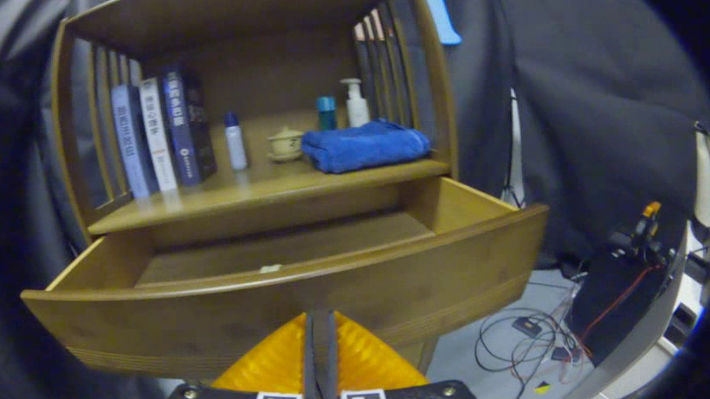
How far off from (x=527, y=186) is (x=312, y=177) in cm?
105.2

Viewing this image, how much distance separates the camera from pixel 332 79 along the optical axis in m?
0.65

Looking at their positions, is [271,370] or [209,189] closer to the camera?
[271,370]

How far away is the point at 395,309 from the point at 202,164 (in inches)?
19.32

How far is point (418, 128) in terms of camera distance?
18.35 inches

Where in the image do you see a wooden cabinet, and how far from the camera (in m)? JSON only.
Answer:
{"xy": [254, 102], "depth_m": 0.609}

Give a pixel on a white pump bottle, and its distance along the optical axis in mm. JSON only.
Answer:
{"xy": [357, 102], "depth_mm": 596}

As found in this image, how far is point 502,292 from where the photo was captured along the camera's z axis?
0.693 ft

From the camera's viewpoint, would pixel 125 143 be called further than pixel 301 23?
No

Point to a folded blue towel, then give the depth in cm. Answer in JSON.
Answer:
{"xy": [366, 144], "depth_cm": 39.9}

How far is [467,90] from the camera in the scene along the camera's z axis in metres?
0.83

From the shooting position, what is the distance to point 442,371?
0.72m

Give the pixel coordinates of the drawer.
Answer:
(296, 300)

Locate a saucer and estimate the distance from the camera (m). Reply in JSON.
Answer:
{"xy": [286, 143], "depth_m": 0.552}

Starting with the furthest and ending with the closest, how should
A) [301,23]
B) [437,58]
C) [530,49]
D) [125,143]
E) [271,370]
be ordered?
[530,49] → [301,23] → [125,143] → [437,58] → [271,370]

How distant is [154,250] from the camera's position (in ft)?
1.34

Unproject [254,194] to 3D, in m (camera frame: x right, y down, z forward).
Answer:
(-0.126, -0.008, 0.342)

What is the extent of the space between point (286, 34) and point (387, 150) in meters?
0.48

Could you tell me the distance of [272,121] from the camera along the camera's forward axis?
0.64m

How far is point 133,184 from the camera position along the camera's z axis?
413mm

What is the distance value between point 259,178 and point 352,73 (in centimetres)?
42.3

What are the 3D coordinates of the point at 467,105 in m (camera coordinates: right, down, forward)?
(0.381, -0.360, 0.849)
